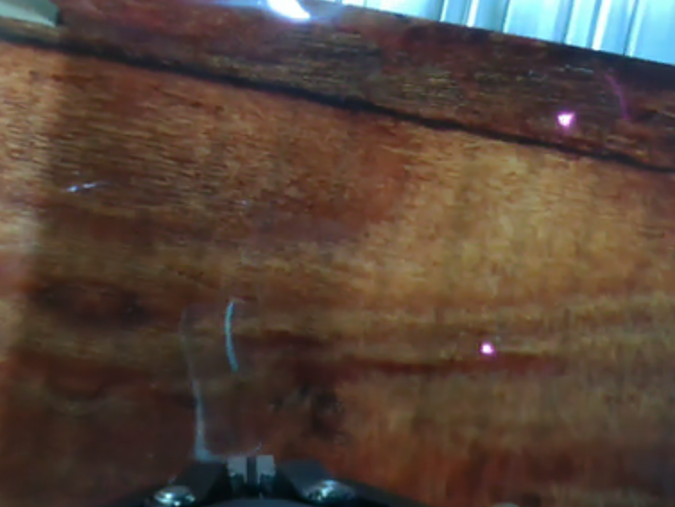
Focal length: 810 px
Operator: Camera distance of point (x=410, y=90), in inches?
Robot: about 20.3 inches
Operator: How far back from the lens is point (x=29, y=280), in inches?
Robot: about 19.9 inches
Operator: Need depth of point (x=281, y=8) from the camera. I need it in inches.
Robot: about 19.9 inches
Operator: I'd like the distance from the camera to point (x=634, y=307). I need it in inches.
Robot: about 21.1 inches
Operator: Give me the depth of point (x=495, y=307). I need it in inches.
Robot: about 20.8 inches
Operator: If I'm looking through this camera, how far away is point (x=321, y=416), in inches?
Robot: about 20.7 inches
